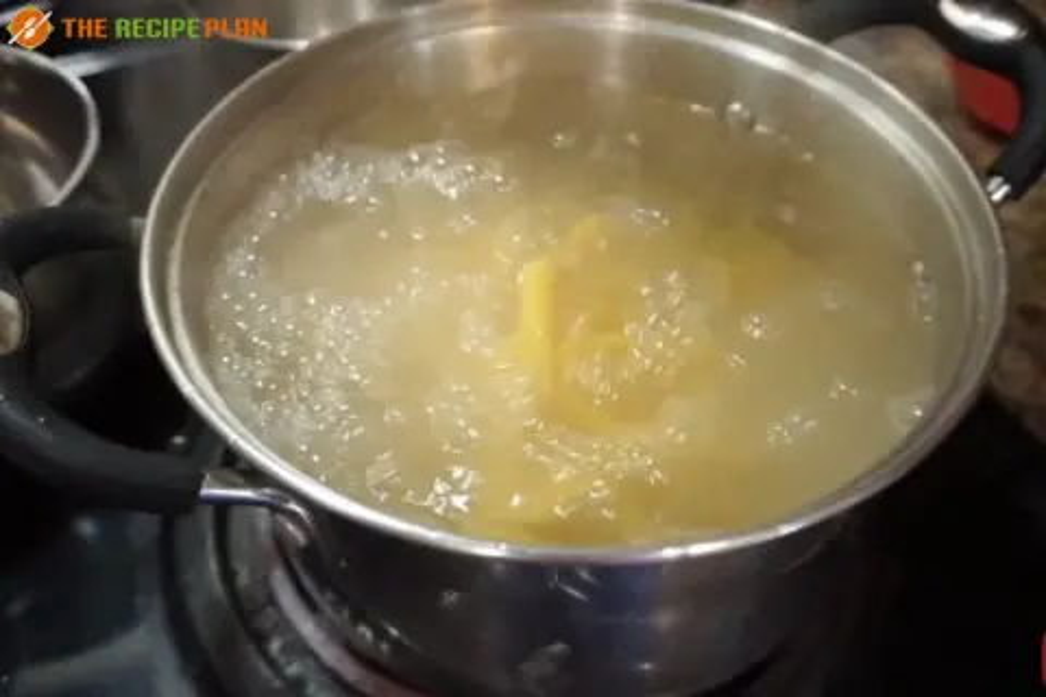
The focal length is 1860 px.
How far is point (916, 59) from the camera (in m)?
0.664
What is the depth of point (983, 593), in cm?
52.2
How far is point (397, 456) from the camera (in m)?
0.497
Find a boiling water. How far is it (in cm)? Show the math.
Location: (567, 340)
Endpoints: (208, 314), (933, 367)
Span in the image = √((933 - 208)² + (367 - 314)²) = 727 px
Actual span ≈ 20.5 cm
Depth = focal length × actual span / span in the image = 1860 × 20.5 / 727 = 52.4 cm
